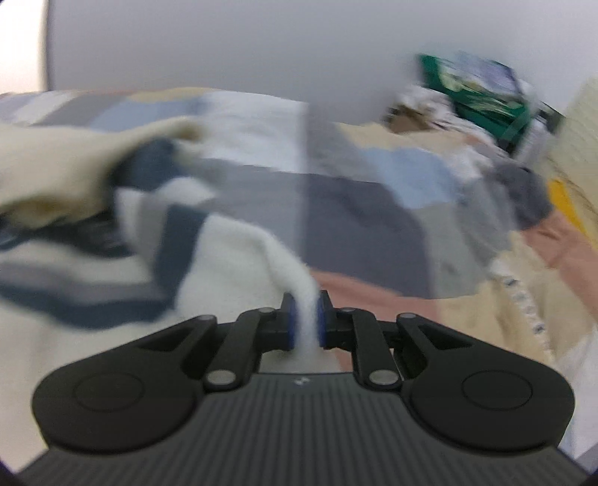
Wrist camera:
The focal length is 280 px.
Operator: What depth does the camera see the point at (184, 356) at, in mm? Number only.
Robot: 63
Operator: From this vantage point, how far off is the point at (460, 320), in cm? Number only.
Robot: 27.6
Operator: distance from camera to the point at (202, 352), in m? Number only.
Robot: 0.073
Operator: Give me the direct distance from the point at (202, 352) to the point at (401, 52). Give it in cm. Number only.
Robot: 111.7
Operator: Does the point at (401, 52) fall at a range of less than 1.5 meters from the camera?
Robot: yep
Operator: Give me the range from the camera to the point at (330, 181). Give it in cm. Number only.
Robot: 38.1
